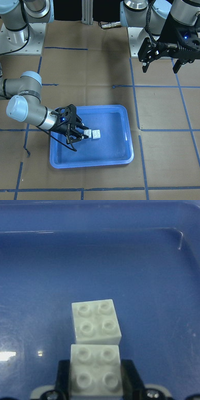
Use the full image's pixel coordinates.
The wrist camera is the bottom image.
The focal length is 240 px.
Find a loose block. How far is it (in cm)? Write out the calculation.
Location: (95, 321)
Edge pixels: (74, 325), (117, 321)
Span in the image = sqrt((117 - 74)**2 + (325 - 321)**2) = 43 px
Real span ~ 3.1 cm
Depth = focal length * real span / span in the image = 240 * 3.1 / 43 = 17.3 cm
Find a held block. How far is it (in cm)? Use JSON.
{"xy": [95, 370], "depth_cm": 15.0}
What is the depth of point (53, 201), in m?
0.25
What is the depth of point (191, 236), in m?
0.25
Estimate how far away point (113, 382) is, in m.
0.14
